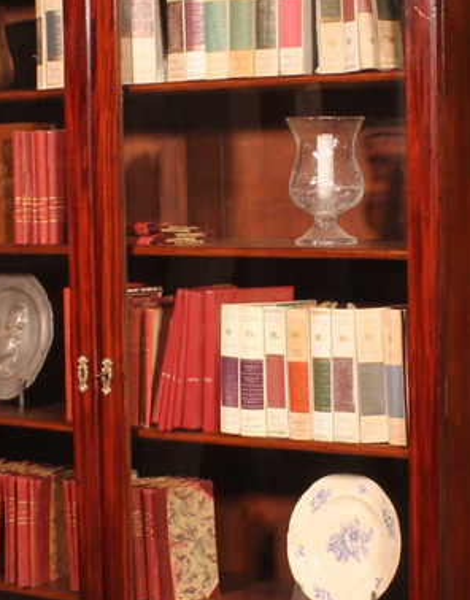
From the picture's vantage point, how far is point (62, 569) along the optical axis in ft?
9.72

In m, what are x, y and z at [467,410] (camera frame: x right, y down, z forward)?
(0.39, 0.19, 2.49)

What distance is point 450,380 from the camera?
2.44 metres

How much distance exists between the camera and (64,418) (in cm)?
289

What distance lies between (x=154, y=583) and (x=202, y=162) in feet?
2.65

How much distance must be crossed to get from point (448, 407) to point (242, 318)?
1.51 feet

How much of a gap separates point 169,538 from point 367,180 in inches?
31.4

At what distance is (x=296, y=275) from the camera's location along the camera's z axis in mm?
2676

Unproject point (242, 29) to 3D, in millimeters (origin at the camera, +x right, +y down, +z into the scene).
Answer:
(12, -480, 2658)

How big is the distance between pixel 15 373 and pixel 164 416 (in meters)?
0.42

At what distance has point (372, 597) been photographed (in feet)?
8.54

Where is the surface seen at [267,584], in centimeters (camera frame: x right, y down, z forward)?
(6, 55, 283)

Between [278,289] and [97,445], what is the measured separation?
0.47m

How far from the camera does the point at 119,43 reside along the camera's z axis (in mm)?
2737

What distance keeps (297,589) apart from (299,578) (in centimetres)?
2

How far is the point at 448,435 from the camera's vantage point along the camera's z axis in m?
2.44

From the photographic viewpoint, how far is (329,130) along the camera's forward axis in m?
2.62

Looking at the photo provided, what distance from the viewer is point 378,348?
255cm
